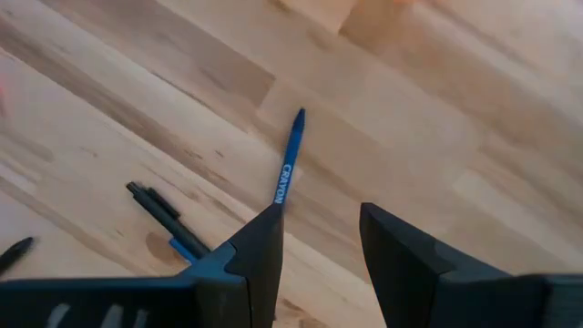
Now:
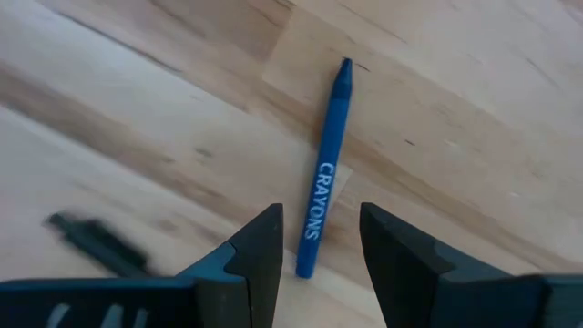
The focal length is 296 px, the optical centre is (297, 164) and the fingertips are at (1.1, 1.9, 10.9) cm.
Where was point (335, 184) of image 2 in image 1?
[292, 177]
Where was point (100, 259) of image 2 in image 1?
[151, 212]
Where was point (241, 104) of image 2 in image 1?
[243, 128]
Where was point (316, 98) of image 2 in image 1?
[284, 129]
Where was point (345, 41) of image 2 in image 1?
[303, 99]
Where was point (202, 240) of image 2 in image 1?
[213, 205]
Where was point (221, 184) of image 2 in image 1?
[227, 172]
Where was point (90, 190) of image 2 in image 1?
[151, 170]
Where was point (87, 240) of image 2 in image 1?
[145, 200]
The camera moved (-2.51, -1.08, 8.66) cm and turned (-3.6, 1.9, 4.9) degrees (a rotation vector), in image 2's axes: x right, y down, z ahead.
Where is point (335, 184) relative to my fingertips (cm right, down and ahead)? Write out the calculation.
Match in image 1: (292, 177)
Lens distortion: small
Without the rotation = (292, 177) rotated by (3.6, -1.9, -4.9) degrees = (283, 159)
Shift in x = 283 - 335 = -52 px
Pixels from centre = 283 - 297 = -14 px
Depth = (focal length × move right - pixels from centre × move ahead) / shift = (296 × (-2.51) - (-14) × 8.66) / (-52) = (-742.96 - (-121.24)) / (-52) = -621.72 / (-52) = 12.0 cm
Right of the camera = (x - centre x) × depth / focal length = (335 - 297) × 12.0 / 296 = 1.5 cm
Down from the camera = (y - centre y) × depth / focal length = (184 - 164) × 12.0 / 296 = 0.8 cm
From the fingertips = (right, down, depth) - fingertips = (1.5, 0.8, 12.0) - (1.1, 1.9, 10.9) = (0.4, -1.1, 1.1) cm
If I closed now, would that point be between the fingertips? maybe
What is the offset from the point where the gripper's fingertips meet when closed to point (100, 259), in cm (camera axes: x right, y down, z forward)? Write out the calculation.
Match in image 1: (151, 212)
Lens distortion: small
Without the rotation = (151, 212) rotated by (3.6, -1.9, -4.9) degrees = (144, 207)
Shift in y = 207 - 259 = -52 px
Pixels from centre = 207 - 164 = 43 px
Depth = (focal length × move down - pixels from centre × move ahead) / shift = (296 × (-1.08) - 43 × 8.66) / (-52) = (-319.68 - 372.38) / (-52) = -692.06 / (-52) = 13.3 cm
Right of the camera ≈ -9.0 cm
Down from the camera ≈ 4.3 cm
From the fingertips = (right, down, depth) - fingertips = (-9.0, 4.3, 13.3) - (1.1, 1.9, 10.9) = (-10.1, 2.4, 2.4) cm
If I closed now, would that point be between the fingertips? no
